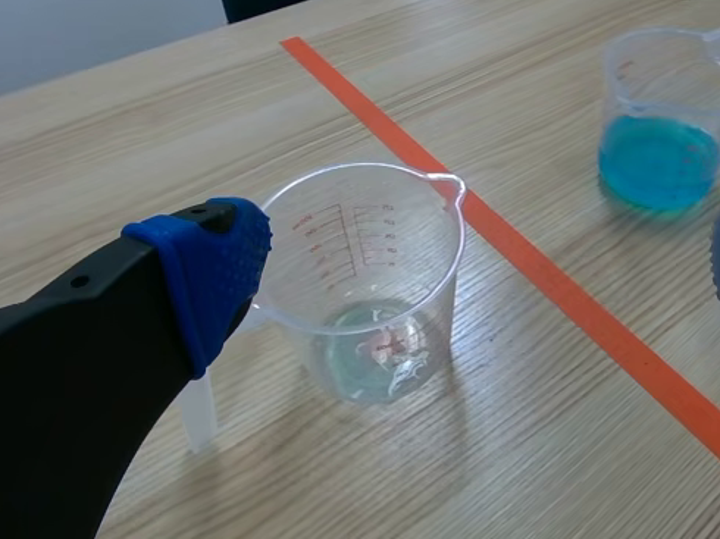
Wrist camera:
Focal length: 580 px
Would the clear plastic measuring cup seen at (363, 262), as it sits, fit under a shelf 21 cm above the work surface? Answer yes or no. Yes
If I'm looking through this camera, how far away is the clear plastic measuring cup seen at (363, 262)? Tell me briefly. I'd say 30.5 cm.
